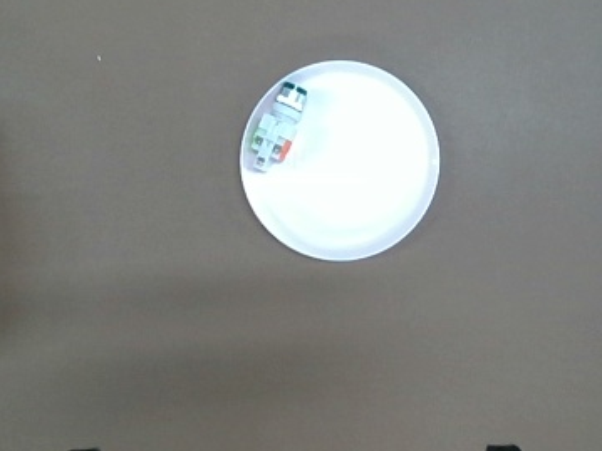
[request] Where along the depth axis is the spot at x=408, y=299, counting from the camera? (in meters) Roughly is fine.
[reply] Maybe 0.62 m.
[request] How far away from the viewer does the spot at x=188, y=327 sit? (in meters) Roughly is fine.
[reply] The depth is 0.64 m.
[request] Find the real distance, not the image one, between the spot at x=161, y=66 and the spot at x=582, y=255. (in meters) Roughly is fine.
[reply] The distance is about 0.44 m.
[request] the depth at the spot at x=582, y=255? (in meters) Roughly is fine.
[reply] That's 0.61 m.
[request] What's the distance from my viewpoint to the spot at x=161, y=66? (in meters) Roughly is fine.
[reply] It's about 0.63 m away.
